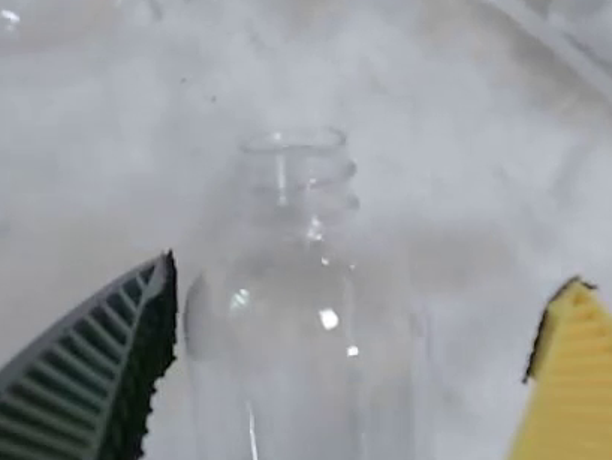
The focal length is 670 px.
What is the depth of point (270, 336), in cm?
13.3
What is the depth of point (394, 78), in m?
0.130
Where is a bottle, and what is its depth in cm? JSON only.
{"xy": [301, 345], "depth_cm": 13.3}
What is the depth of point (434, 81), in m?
0.129
